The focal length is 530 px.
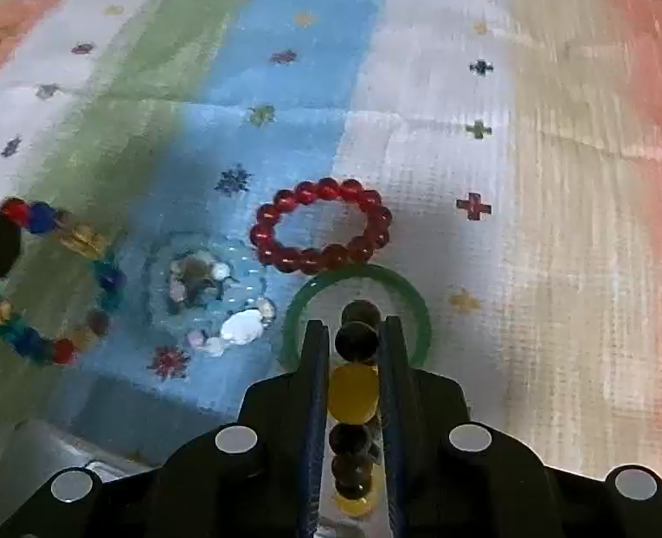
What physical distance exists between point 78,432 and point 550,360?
0.238 meters

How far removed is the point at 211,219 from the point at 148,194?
50 mm

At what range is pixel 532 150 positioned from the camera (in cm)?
30.4

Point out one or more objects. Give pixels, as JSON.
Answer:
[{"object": "green bangle", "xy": [307, 309]}]

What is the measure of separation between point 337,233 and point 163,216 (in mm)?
106

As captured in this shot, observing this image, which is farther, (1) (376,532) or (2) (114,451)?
(2) (114,451)

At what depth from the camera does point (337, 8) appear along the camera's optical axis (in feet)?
1.297

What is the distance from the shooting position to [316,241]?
288 mm

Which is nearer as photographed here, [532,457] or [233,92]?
[532,457]

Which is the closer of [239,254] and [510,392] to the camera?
[510,392]

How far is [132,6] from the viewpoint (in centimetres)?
42.4

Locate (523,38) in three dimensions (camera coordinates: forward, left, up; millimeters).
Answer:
(362, -147, 175)

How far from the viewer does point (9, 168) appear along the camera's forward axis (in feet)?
1.093

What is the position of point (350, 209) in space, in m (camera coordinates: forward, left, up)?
(0.295, -0.011, 0.033)

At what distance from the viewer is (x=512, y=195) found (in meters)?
0.290

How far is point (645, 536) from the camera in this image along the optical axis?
0.056m

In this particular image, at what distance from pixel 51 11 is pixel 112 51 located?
0.434 feet

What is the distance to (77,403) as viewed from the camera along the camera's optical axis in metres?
0.249
